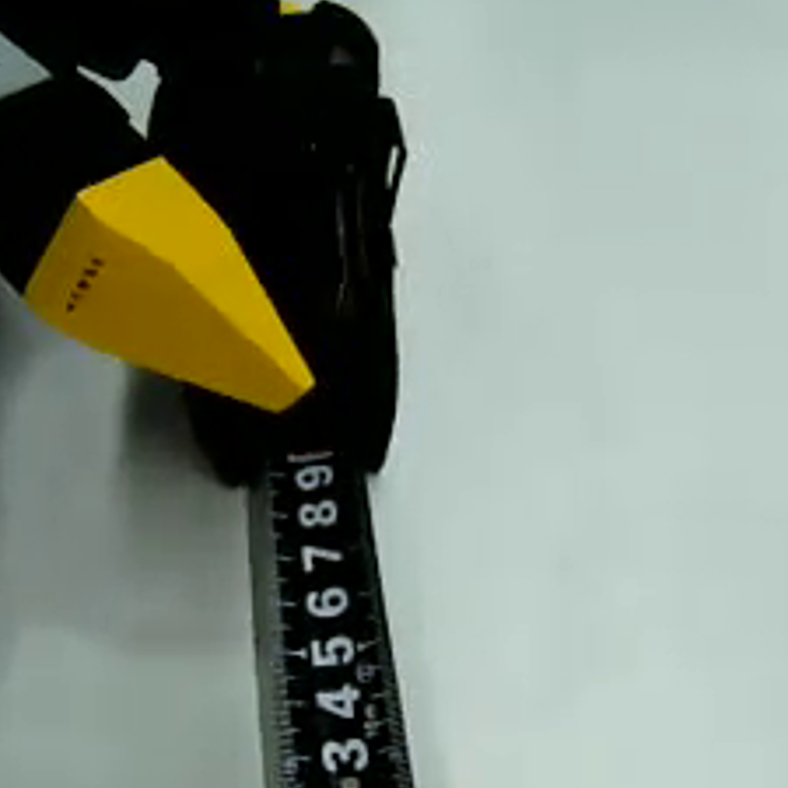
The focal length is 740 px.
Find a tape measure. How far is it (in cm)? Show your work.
Position in the image: (337, 751)
Edge pixels: (265, 705), (397, 686)
Apparent size = √((397 - 265)² + (705 - 686)²) = 133 px
Physical size ≈ 2.2 cm
Distance = focal length × physical size / apparent size = 740 × 2.2 / 133 = 12.2 cm
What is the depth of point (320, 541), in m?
0.136
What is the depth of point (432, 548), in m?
0.151
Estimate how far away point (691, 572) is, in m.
0.144
